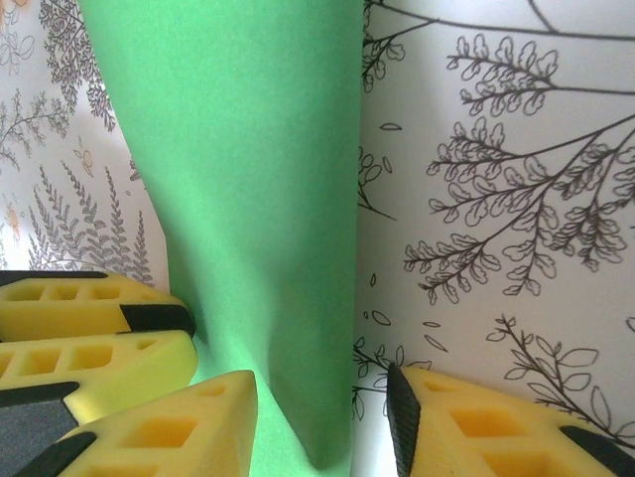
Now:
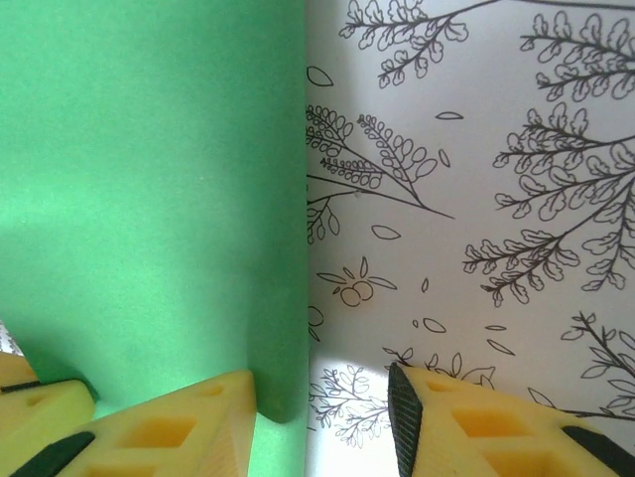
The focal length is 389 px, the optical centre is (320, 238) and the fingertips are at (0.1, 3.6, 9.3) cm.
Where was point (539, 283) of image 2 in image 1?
[466, 285]
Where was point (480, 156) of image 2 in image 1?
[416, 164]
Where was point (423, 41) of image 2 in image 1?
[369, 60]
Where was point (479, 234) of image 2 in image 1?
[416, 235]
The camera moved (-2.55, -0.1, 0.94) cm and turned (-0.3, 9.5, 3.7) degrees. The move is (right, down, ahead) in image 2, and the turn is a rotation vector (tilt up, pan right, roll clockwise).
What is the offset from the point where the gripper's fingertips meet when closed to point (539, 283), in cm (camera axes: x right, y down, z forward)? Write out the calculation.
Same point in image 1: (466, 285)
Lens distortion: small
Without the rotation = (466, 285) rotated by (0.3, -9.5, -3.7) degrees = (399, 274)
Disparity in x = 399 - 539 = -140 px
Pixels from centre = 399 - 320 = 79 px
Depth = (focal length × move right - pixels from centre × move ahead) / disparity = (389 × (-2.55) - 79 × 0.94) / (-140) = (-991.95 - 74.26) / (-140) = -1066.21 / (-140) = 7.6 cm
Right of the camera = (x - centre x) × depth / focal length = (539 - 320) × 7.6 / 389 = 4.3 cm
Down from the camera = (y - centre y) × depth / focal length = (283 - 238) × 7.6 / 389 = 0.9 cm
Offset = (right, down, depth) - fingertips = (4.3, 0.9, 7.6) - (0.1, 3.6, 9.3) = (4.2, -2.7, -1.7) cm
Would the fingertips close on that exact spot? no
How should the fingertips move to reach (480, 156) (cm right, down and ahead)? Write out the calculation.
Same point in image 1: (416, 164)
Lens distortion: small
Without the rotation = (416, 164) rotated by (0.3, -9.5, -3.7) degrees = (345, 160)
Disparity in x = 345 - 480 = -135 px
Pixels from centre = 345 - 320 = 25 px
Depth = (focal length × move right - pixels from centre × move ahead) / disparity = (389 × (-2.55) - 25 × 0.94) / (-135) = (-991.95 - 23.5) / (-135) = -1015.45 / (-135) = 7.5 cm
Right of the camera = (x - centre x) × depth / focal length = (480 - 320) × 7.5 / 389 = 3.1 cm
Down from the camera = (y - centre y) × depth / focal length = (156 - 238) × 7.5 / 389 = -1.6 cm
Offset = (right, down, depth) - fingertips = (3.1, -1.6, 7.5) - (0.1, 3.6, 9.3) = (3.0, -5.2, -1.8) cm
Would the fingertips close on that exact spot? no
